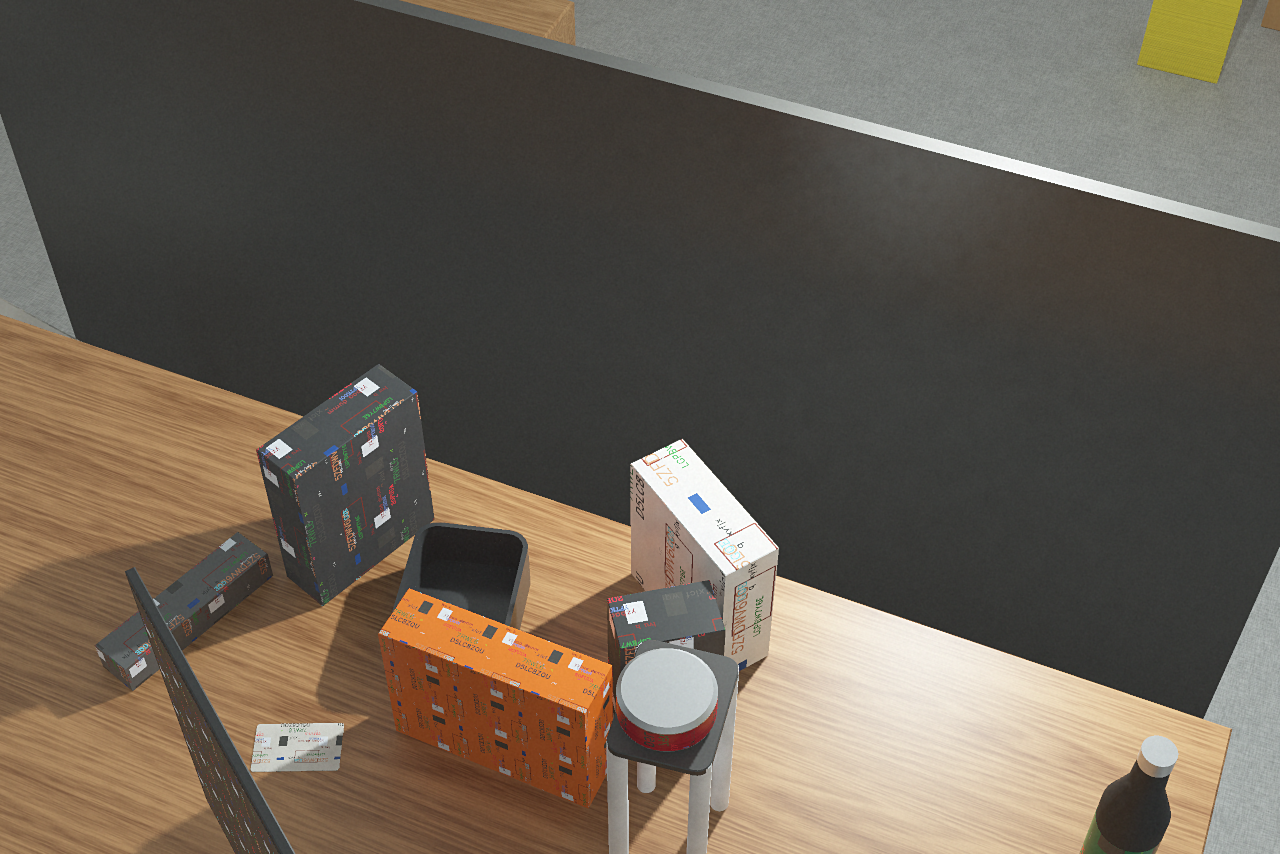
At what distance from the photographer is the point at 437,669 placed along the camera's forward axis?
159.3cm

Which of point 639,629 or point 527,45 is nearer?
point 639,629

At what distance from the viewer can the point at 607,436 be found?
2.28m

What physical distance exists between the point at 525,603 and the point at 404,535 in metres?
0.16

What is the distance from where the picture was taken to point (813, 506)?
7.250 feet

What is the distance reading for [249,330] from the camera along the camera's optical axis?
2.44 metres

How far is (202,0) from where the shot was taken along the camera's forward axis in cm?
201.8

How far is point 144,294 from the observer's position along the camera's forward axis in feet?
8.15

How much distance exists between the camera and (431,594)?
1826 millimetres

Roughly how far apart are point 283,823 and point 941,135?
7.455 ft

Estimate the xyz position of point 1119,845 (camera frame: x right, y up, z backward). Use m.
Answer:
(0.416, -0.363, -1.502)

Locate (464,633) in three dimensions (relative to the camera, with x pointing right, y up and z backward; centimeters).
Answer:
(-16.1, -19.0, -159.4)

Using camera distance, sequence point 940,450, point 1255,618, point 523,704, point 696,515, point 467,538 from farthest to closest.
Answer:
point 1255,618, point 940,450, point 467,538, point 696,515, point 523,704

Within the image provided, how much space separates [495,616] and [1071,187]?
72.8cm

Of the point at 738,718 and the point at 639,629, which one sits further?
the point at 738,718

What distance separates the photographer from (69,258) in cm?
249.8

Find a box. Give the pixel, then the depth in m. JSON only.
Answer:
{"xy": [703, 545], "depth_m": 1.647}

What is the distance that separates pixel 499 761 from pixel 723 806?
21.9 cm
